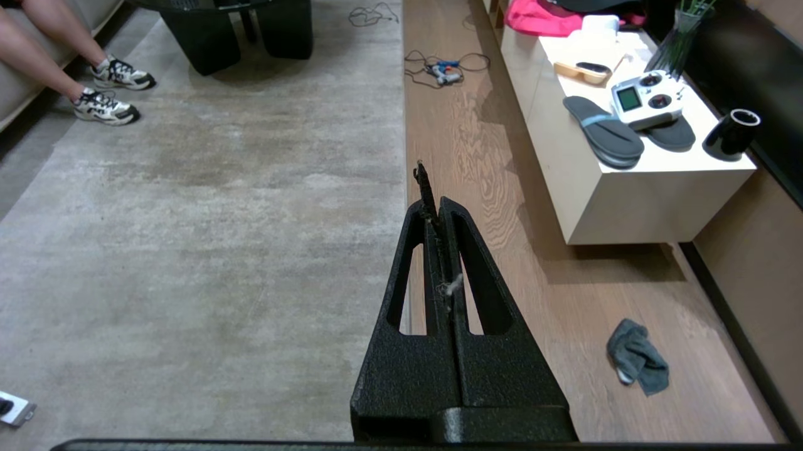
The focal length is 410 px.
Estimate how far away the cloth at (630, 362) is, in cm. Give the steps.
Real span: about 11.4 cm
Opposite edges: (616, 371), (654, 347)
Span in the image = sqrt((654 - 616)^2 + (371 - 347)^2) = 45 px
Depth = focal length * real span / span in the image = 410 * 11.4 / 45 = 103.9 cm
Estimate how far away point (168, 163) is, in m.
1.59
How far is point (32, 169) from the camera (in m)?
1.58
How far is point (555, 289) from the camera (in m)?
1.23
